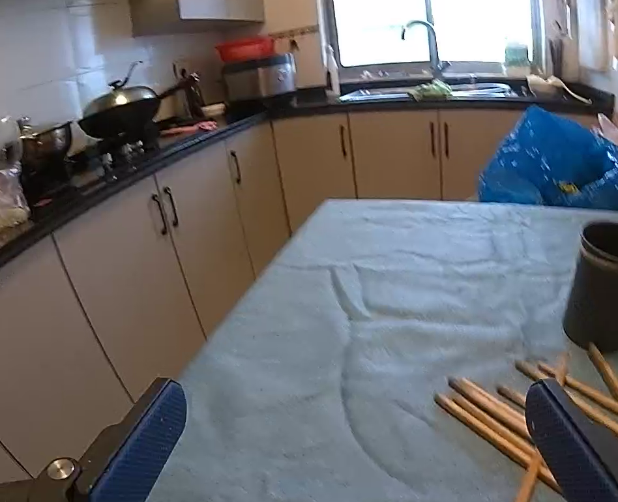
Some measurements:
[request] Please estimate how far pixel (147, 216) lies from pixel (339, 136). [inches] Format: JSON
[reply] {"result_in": 35}
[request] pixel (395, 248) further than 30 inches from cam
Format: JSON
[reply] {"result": false}
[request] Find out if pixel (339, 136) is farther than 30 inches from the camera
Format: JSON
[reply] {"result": true}
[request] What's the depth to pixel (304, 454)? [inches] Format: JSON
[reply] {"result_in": 10}
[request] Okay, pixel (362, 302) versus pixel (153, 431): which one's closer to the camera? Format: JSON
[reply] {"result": "pixel (153, 431)"}
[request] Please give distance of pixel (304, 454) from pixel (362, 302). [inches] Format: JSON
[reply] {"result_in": 8}
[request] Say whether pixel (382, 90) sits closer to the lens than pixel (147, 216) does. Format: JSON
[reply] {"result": false}
